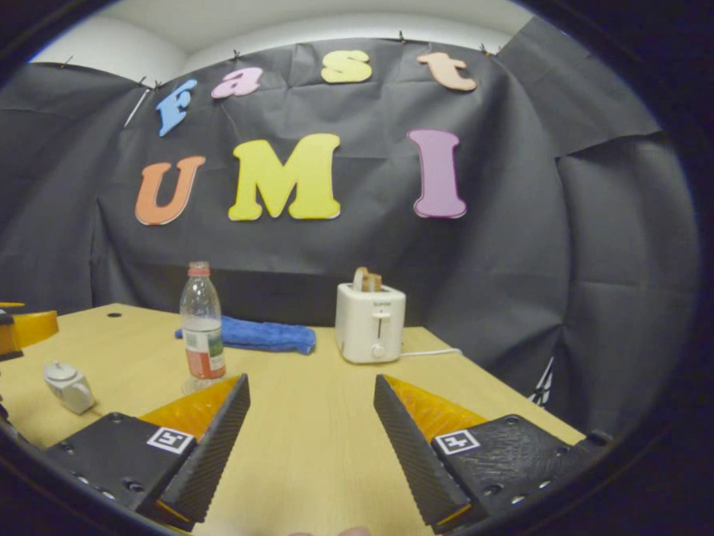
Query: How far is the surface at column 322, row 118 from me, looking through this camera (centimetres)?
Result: 72.3 centimetres
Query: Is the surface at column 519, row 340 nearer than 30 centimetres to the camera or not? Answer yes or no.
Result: no
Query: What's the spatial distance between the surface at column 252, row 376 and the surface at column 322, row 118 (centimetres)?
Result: 86.3 centimetres
